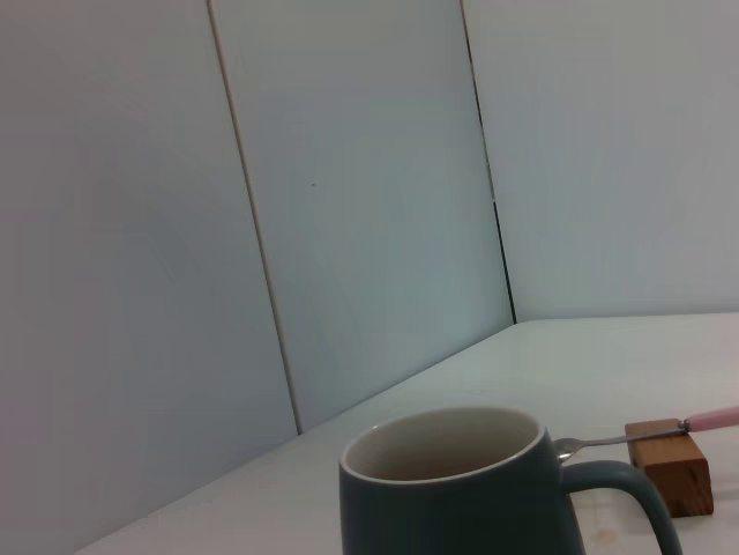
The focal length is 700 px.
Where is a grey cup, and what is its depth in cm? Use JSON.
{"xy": [462, 491], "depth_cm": 21.3}
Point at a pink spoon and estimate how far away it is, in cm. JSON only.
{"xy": [711, 420], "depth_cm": 36.1}
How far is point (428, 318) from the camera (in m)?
0.722
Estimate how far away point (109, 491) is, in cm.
46.1
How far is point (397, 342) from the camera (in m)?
0.684
